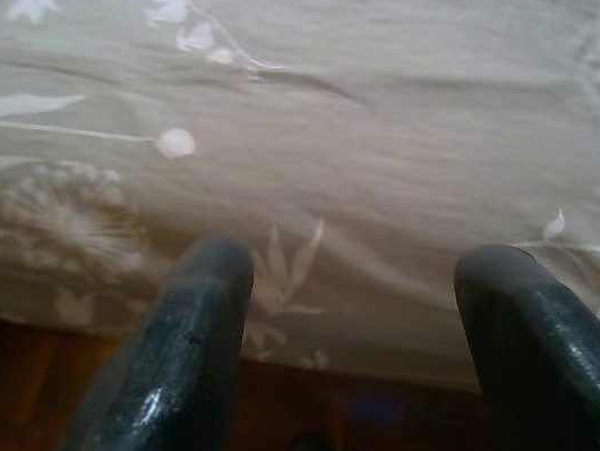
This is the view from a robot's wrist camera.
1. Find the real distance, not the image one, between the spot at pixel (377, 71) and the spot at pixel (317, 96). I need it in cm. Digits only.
4.1
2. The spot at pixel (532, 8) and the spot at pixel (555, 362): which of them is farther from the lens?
spot at pixel (532, 8)
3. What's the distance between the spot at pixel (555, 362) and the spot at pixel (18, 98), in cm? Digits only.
31.9
